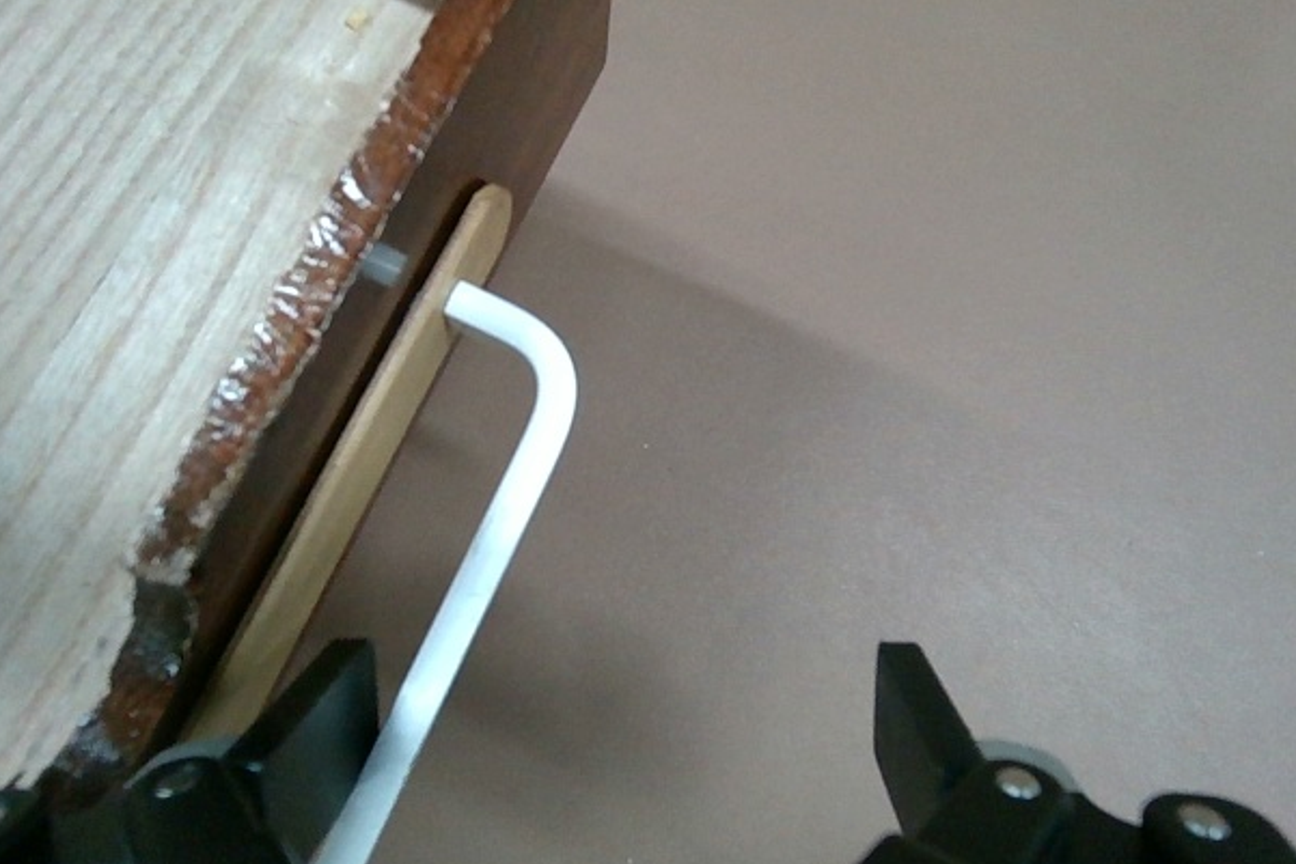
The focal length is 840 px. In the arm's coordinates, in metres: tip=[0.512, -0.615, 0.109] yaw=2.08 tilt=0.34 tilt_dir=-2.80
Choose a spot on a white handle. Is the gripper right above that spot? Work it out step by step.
White handle: pixel (341, 845)
Where the gripper would land: (632, 644)
Gap right in the picture ≈ -0.044 m
Gap up in the picture ≈ -0.019 m
Picture right, in the arm's axes = (cos(yaw), sin(yaw)) = (cos(2.08), sin(2.08)) = (-0.487, 0.873)
Picture up, in the arm's axes = (-sin(yaw), cos(yaw)) = (-0.873, -0.487)
Move = gap right × picture right + gap up × picture up = -0.044 × (-0.487, 0.873) + (-0.019) × (-0.873, -0.487) = (0.038, -0.029) m
Goal = tip + move = (0.512, -0.615) + (0.038, -0.029) = (0.550, -0.644) m
Length of the move = √(0.038² + (-0.029)²) = 0.048 m
Lined up (within 0.02 m)? 0.048 ≥ 0.02, so no
